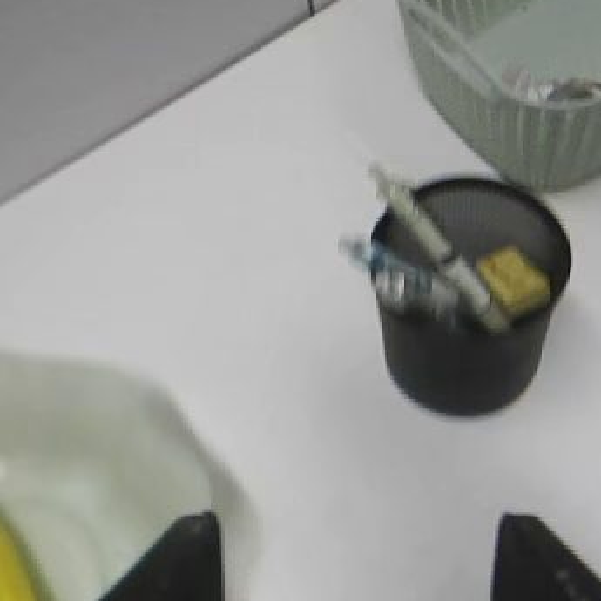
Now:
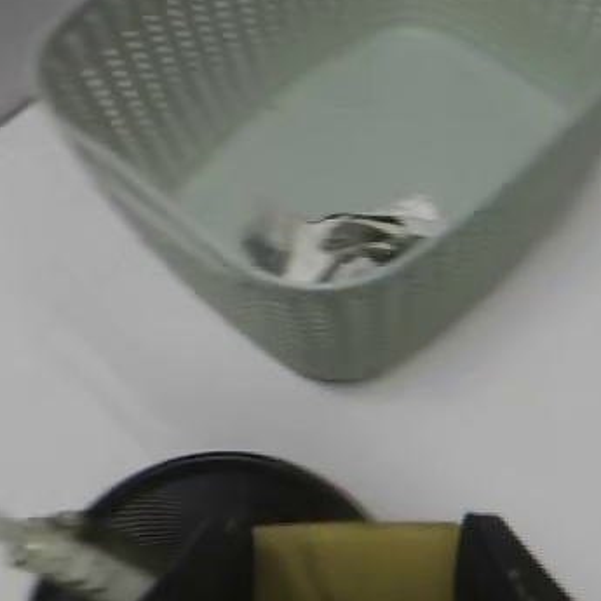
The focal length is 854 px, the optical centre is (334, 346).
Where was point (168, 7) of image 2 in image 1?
out of view
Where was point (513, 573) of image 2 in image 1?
on the gripper
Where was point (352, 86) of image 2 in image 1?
out of view
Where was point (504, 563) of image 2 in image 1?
on the gripper
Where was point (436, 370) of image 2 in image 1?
out of view
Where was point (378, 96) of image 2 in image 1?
out of view
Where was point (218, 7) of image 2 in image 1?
out of view
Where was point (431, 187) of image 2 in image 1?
out of view
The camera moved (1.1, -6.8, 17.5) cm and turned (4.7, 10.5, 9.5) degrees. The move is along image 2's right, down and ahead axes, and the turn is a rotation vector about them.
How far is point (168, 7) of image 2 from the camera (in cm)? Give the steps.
Same point in image 1: out of view, so can't triangulate
Depth by eye ~ 31.7 cm
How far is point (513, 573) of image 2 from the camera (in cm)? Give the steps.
Same point in image 1: it moves with the camera, so can't triangulate
Depth by eye ~ 9.7 cm
